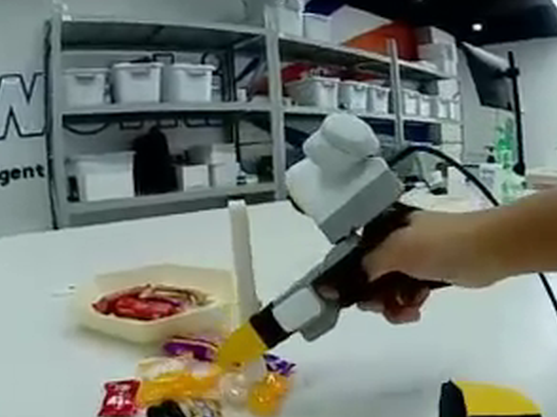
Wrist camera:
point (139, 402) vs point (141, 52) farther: point (141, 52)
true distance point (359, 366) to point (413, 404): 7.5 centimeters
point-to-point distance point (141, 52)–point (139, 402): 295.6 centimeters
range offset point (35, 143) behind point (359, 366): 198.8 centimeters
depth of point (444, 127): 447.2 centimeters
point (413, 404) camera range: 27.5 centimeters
